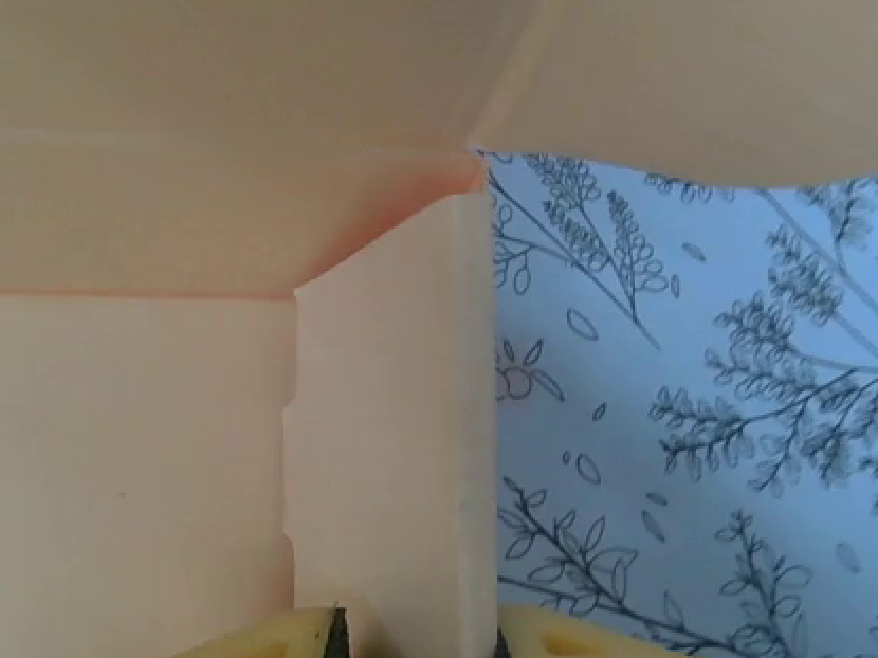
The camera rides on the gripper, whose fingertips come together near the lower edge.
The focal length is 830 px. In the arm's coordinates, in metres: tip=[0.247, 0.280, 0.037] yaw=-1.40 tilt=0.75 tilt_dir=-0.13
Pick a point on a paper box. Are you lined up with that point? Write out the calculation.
Paper box: pixel (79, 92)
Spot straight below the gripper: (412, 644)
Offset right in the picture ≈ -0.037 m
Offset up in the picture ≈ 0.049 m
Picture right, in the arm's axes = (cos(yaw), sin(yaw)) = (cos(-1.40), sin(-1.40)) = (0.170, -0.985)
Picture up, in the arm's axes = (-sin(yaw), cos(yaw)) = (0.985, 0.170)
Move = offset right * picture right + offset up * picture up = -0.037 * (0.170, -0.985) + 0.049 * (0.985, 0.170) = (0.042, 0.045) m
Target = tip + move = (0.247, 0.280) + (0.042, 0.045) = (0.289, 0.325) m
Length of the move = sqrt(0.042^2 + 0.045^2) = 0.062 m
Lined up (within 0.02 m)? 0.062 >= 0.02, so no
